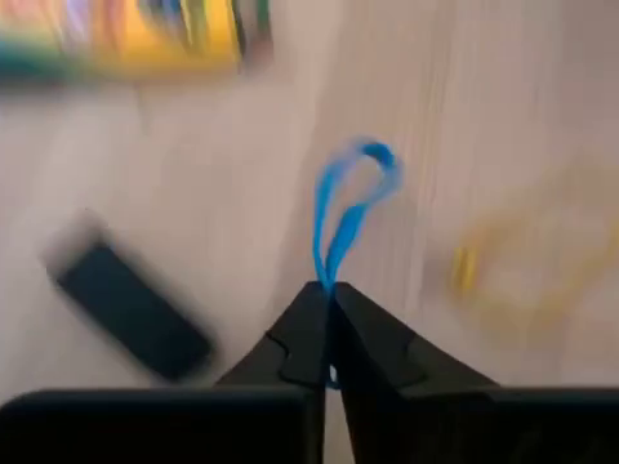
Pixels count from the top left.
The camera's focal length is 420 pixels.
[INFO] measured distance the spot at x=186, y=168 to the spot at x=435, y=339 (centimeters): 10
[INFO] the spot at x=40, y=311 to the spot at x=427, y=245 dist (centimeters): 13
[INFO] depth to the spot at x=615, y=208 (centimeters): 15
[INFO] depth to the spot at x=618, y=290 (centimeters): 14
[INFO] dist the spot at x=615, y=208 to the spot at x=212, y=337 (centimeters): 15
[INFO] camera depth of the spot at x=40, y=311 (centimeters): 13
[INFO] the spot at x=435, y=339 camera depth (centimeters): 13
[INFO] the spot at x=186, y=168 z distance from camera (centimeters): 14
